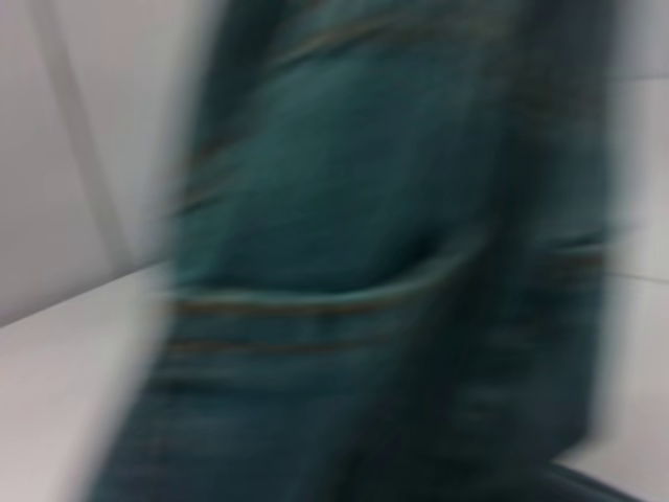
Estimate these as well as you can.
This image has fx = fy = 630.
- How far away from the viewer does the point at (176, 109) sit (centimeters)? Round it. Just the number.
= 64
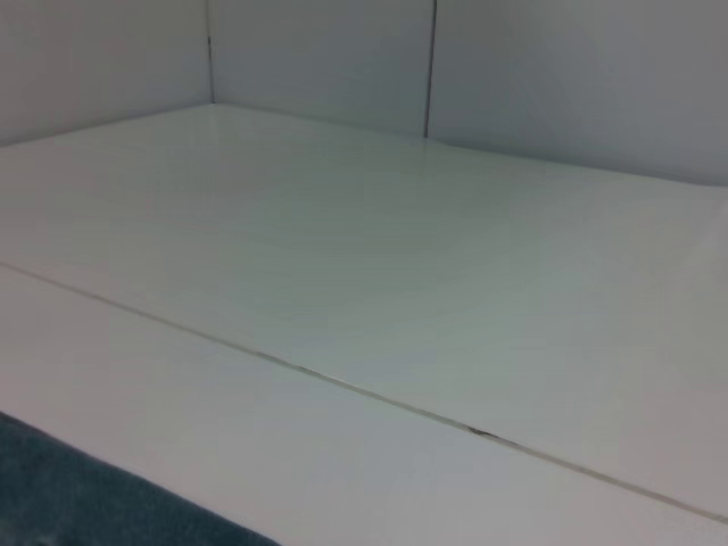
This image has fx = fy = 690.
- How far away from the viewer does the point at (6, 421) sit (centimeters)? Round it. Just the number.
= 34
